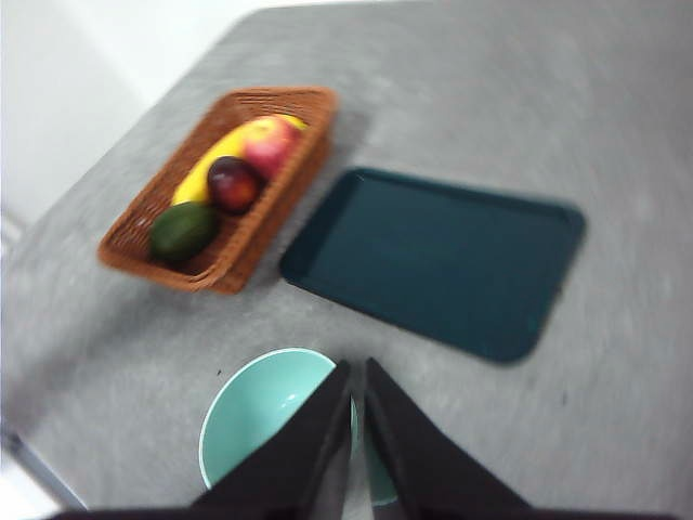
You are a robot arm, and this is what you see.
> To move the avocado away from the middle of the image, do I slide it right or left?
left
> Suppose you stand behind the camera facing the same way. Which shoulder, left or right, is the avocado farther from?
right
> If the maroon fruit @ (x=233, y=182) were pushed a little toward the left edge of the frame, would it get farther from the centre?
yes
